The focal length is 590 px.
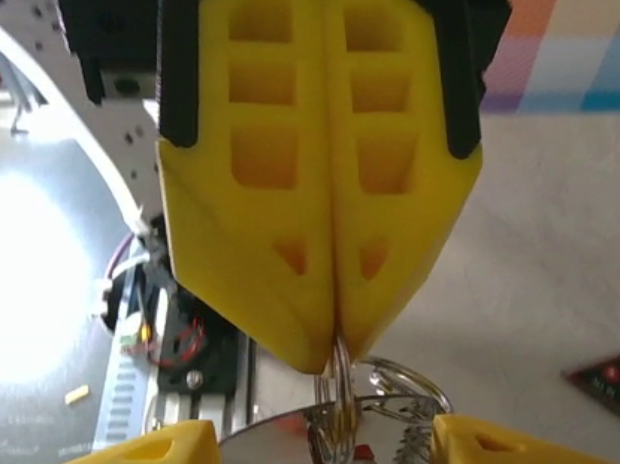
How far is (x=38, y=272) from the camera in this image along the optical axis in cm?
60.7

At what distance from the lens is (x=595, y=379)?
0.52 m

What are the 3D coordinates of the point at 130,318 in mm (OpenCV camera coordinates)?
(-175, 85, 575)

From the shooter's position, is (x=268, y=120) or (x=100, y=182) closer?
(x=268, y=120)

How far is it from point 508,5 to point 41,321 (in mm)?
553

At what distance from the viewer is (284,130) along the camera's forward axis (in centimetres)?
8.9

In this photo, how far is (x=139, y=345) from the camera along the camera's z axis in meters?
0.55

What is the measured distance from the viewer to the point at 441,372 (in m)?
0.54

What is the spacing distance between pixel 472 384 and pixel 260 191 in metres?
0.49

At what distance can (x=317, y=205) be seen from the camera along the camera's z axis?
3.43 inches

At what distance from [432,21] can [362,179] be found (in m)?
0.03

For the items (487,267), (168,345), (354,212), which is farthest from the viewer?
(487,267)

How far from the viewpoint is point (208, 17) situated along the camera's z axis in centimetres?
9.3

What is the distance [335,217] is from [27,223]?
0.64 m

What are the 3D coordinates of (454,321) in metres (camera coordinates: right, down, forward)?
(0.140, 0.087, 0.568)

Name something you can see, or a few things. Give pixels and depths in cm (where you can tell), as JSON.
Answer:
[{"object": "keyring", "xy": [384, 387]}, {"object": "dark red triangle", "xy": [598, 379], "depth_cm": 52.4}]

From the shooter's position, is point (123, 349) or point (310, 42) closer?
point (310, 42)

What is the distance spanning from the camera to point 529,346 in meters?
0.55
